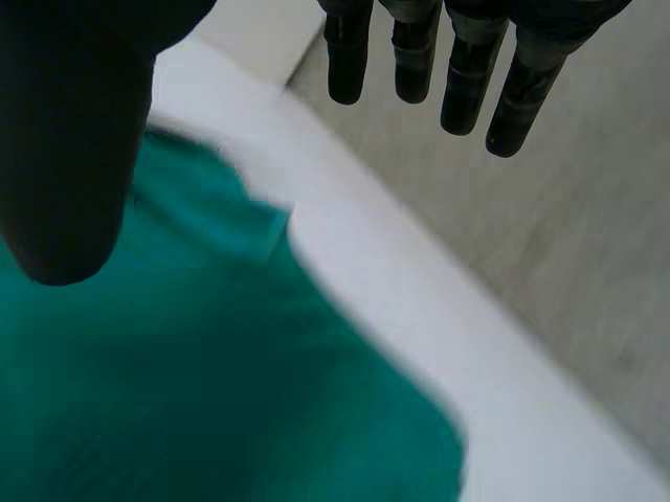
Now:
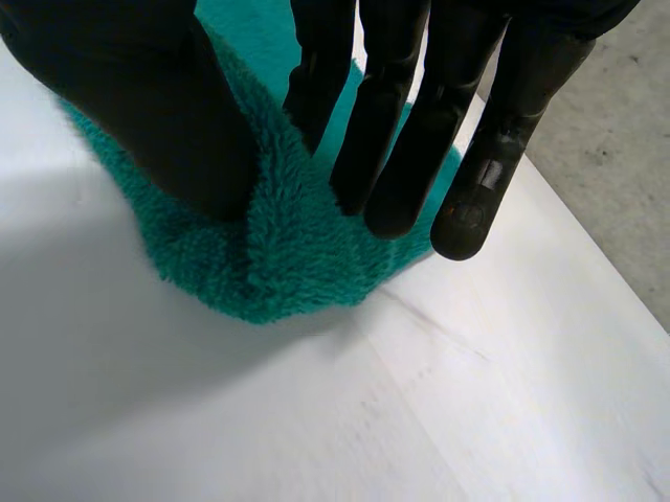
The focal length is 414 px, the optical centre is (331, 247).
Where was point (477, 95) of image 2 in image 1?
[477, 309]
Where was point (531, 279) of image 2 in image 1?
out of view
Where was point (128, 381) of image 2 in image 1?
out of view
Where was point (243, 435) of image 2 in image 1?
out of view
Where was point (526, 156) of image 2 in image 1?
[537, 376]
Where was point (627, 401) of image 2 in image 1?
out of view
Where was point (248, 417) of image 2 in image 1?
out of view
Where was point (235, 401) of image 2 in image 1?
out of view
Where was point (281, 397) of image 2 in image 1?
out of view
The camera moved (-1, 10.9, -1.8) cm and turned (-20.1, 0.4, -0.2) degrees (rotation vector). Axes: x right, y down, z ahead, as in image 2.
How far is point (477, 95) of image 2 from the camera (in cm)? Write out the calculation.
Match in image 1: (477, 309)
Lens distortion: small
Corrected for the turn = (477, 309) rotated by (20.1, -0.4, 0.2) degrees = (475, 163)
Disparity in y = 163 - 95 = 68 px
Pixels from centre = 163 - 247 = -84 px
Depth = (focal length × move down - pixels from centre × move ahead) / disparity = (414 × 10.9 - (-84) × (-1.8)) / 68 = (4512.6 - 151.2) / 68 = 4361.4 / 68 = 64.1 cm
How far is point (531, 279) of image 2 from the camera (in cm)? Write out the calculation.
Match in image 1: out of view, so can't triangulate
Depth ≈ 31.9 cm
